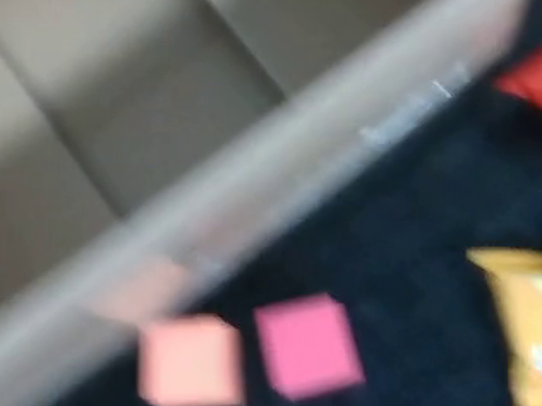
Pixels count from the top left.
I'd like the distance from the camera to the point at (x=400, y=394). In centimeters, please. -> 50.0 centimeters
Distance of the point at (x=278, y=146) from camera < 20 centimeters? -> no
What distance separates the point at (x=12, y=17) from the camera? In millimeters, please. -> 544 millimeters
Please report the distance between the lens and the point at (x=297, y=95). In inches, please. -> 20.2 inches
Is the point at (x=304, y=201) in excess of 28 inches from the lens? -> no
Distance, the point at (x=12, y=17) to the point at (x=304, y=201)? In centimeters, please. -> 18.7 centimeters
